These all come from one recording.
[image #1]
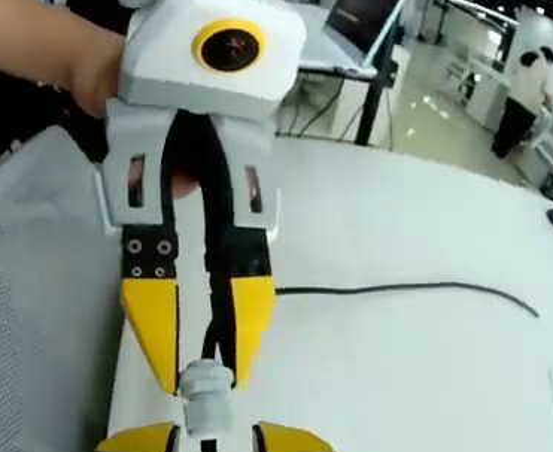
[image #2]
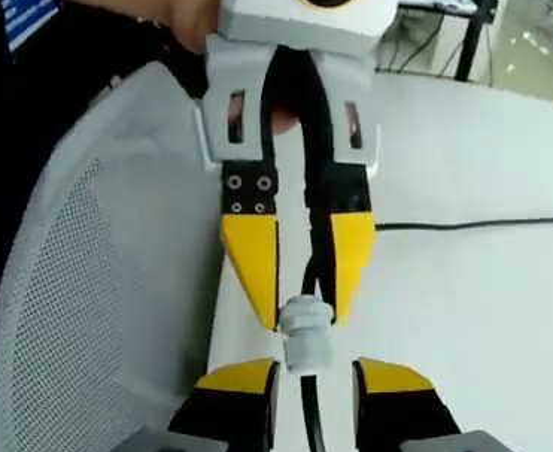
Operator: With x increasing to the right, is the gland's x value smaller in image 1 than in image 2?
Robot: yes
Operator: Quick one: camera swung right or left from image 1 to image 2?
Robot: left
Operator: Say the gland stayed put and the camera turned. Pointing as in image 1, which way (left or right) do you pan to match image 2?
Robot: left
